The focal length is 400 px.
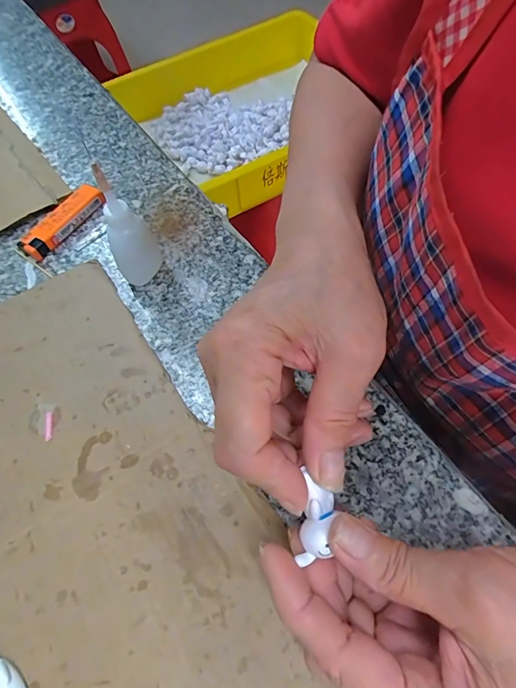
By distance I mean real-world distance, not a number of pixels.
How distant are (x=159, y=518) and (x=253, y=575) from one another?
5.8 cm

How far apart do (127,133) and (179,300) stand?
22.0 centimetres

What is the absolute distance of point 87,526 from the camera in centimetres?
21.6

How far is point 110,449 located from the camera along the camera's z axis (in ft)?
0.78

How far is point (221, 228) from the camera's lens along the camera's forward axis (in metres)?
0.32

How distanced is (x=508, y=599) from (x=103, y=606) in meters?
0.18

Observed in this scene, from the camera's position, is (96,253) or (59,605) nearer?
(59,605)

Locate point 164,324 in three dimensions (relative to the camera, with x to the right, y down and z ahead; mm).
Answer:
(-66, -14, 283)

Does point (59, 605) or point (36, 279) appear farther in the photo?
point (36, 279)

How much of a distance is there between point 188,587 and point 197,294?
0.18 metres

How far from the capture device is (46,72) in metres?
0.47

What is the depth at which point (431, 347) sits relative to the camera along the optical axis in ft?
0.60

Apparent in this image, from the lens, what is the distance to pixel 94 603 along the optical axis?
199 millimetres

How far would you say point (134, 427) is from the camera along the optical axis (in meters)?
0.24

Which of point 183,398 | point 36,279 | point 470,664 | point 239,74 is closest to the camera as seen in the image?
point 470,664

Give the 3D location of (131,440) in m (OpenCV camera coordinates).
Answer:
(-0.076, 0.057, 0.238)

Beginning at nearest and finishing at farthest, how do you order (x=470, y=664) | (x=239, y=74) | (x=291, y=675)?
(x=470, y=664)
(x=291, y=675)
(x=239, y=74)

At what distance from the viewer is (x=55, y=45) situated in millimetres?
507

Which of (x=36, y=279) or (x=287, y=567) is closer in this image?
(x=287, y=567)

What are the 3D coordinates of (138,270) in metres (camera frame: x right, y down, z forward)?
(-0.087, -0.054, 0.291)

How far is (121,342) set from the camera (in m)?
0.27

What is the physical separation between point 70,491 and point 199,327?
12.7 centimetres
